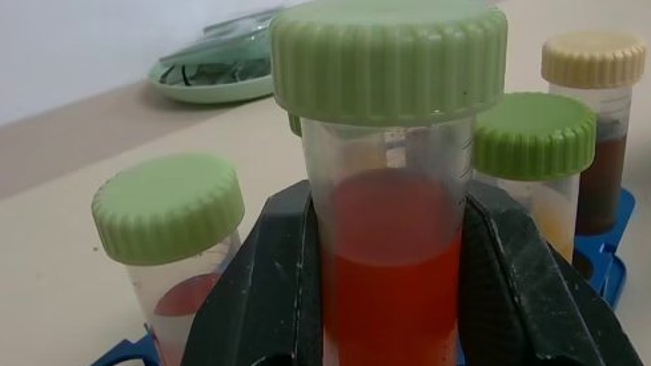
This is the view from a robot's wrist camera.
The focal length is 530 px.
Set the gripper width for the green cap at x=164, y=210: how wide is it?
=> Approximately 3.4 cm.
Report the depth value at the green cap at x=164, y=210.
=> Approximately 11.7 cm.
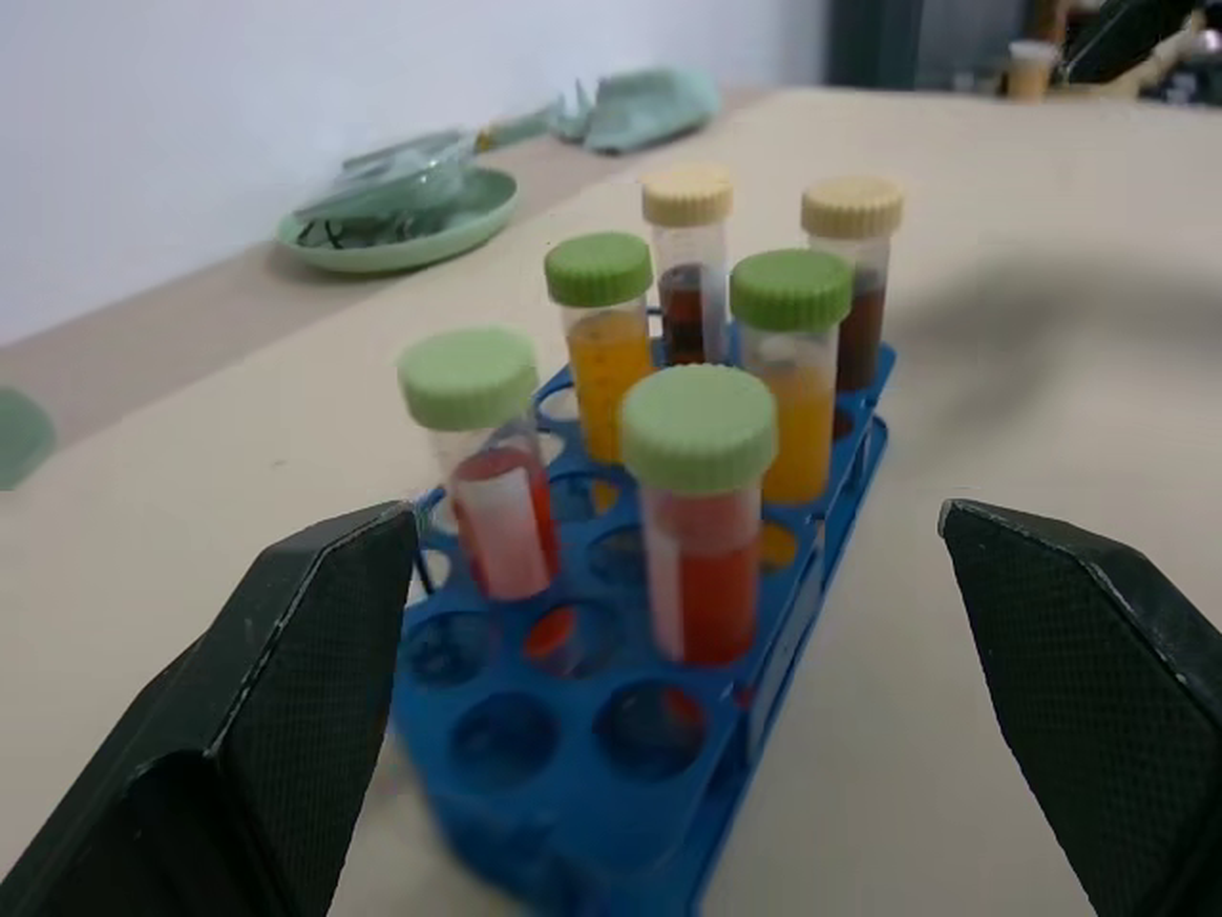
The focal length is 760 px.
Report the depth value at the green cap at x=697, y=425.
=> Approximately 15.9 cm.
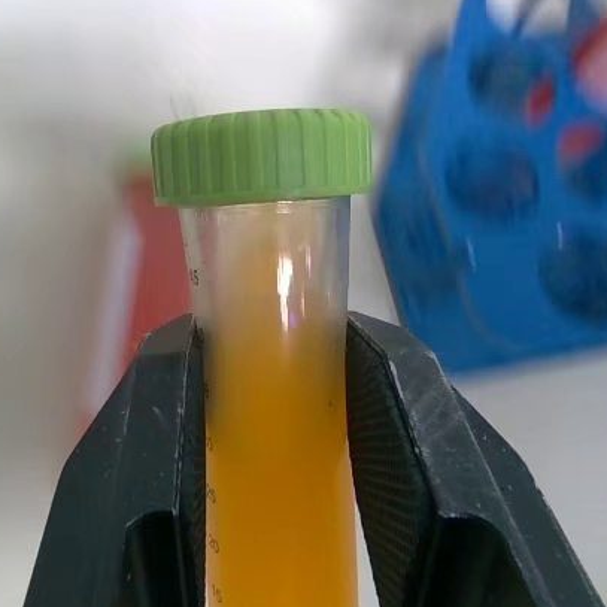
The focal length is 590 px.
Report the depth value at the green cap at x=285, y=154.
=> Approximately 7.7 cm.
